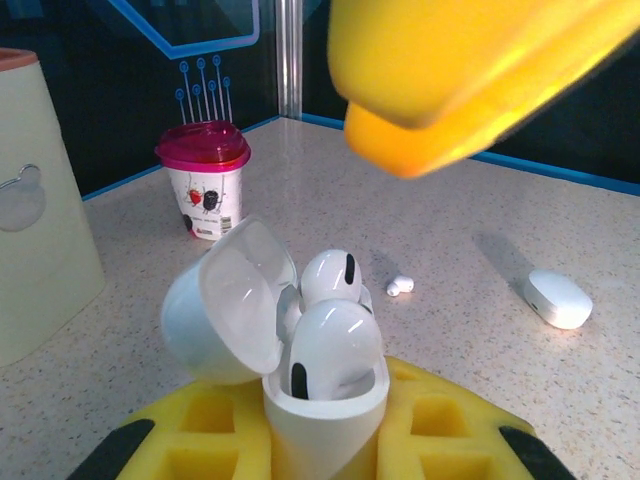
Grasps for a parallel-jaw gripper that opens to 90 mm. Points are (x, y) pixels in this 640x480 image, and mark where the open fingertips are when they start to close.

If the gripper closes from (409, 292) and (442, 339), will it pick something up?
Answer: No

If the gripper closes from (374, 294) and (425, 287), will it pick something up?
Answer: Yes

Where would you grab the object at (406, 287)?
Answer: [[391, 277], [407, 301]]

